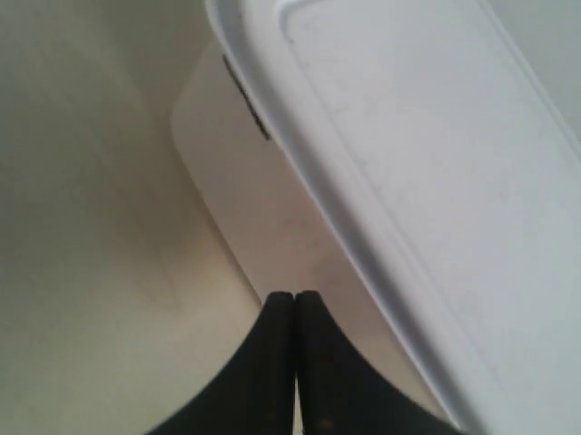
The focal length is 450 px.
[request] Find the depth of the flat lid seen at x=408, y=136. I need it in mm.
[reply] I'd estimate 125mm.
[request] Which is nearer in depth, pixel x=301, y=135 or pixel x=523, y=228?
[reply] That's pixel x=301, y=135.
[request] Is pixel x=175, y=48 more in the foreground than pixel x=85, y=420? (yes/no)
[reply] No
